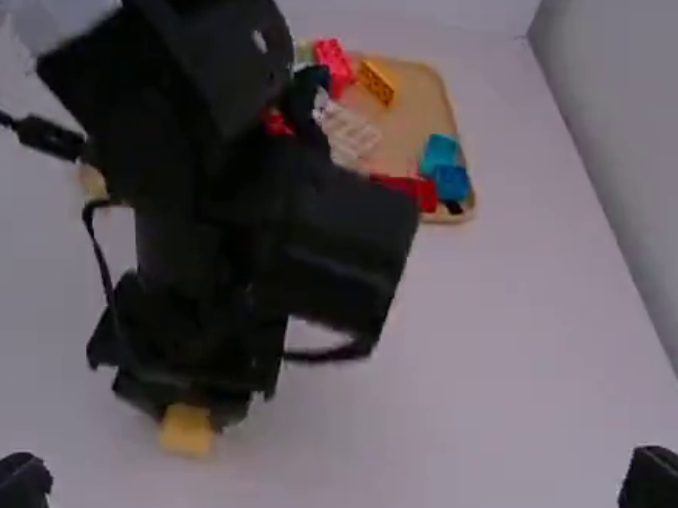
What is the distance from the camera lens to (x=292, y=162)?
0.822ft

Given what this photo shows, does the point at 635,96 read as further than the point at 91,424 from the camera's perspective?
Yes

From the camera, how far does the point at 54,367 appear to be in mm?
421

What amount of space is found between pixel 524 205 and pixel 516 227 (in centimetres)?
3.8

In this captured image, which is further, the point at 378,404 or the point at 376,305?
the point at 378,404

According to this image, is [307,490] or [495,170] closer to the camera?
[307,490]

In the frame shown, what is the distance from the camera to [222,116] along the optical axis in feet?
0.65

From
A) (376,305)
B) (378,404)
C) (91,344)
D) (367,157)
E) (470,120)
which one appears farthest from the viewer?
(470,120)

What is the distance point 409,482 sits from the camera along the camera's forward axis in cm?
41.5

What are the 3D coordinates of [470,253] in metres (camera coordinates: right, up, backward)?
(0.124, 0.001, -0.571)

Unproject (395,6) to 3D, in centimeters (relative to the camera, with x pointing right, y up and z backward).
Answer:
(7.7, 33.9, -83.3)

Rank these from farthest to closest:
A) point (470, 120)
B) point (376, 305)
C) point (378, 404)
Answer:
point (470, 120) → point (378, 404) → point (376, 305)

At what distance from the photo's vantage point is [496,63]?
0.81 m

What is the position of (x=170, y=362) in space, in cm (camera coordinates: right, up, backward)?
(-8.9, -5.7, -31.7)

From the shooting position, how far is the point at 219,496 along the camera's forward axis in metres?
0.39

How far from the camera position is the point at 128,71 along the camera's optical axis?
19.1cm

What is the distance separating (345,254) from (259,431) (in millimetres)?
229

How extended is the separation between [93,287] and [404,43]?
0.52 meters

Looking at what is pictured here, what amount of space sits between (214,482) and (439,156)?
383 millimetres

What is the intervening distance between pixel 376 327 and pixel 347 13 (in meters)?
0.67

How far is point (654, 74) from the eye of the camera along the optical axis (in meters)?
0.62

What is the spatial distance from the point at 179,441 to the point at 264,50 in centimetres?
26.1

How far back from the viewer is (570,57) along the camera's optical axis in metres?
0.78
